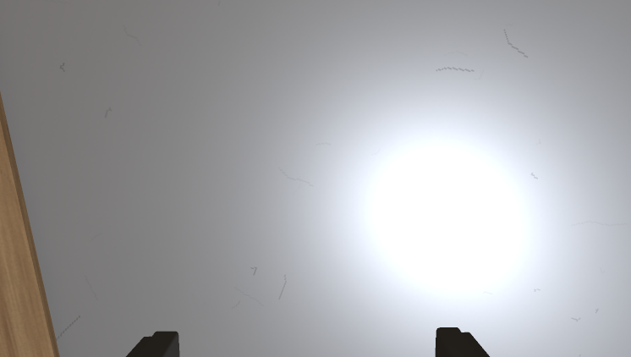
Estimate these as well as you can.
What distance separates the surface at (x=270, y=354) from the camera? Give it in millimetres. Its depth is about 153 mm.
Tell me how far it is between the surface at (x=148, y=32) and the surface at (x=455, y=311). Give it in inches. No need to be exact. approx 5 in
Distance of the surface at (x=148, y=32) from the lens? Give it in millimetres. 126 mm or so.
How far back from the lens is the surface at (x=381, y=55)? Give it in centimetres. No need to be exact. I'd say 13 cm.
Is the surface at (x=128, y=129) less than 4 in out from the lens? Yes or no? No
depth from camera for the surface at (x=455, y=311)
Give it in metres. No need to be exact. Close to 0.15 m.
